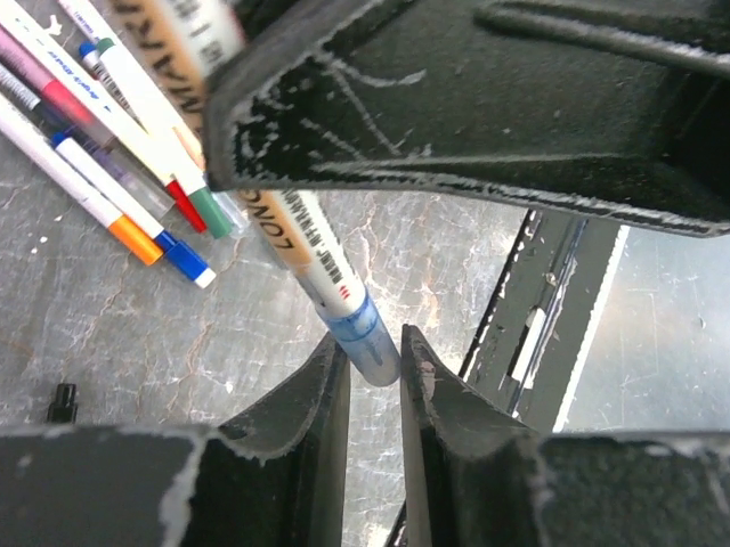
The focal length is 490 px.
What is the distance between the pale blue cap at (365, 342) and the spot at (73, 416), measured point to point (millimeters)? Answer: About 211 mm, straight-line.
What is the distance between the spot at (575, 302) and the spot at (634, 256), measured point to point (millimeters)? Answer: About 111 mm, straight-line.
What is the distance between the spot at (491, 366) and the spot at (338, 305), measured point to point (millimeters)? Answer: About 326 mm, straight-line.
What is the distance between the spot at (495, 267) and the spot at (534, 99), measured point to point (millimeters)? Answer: About 366 mm, straight-line.
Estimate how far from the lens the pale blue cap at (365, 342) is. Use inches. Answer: About 5.0 in.
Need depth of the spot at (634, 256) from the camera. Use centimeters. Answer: Its depth is about 51.7 cm.
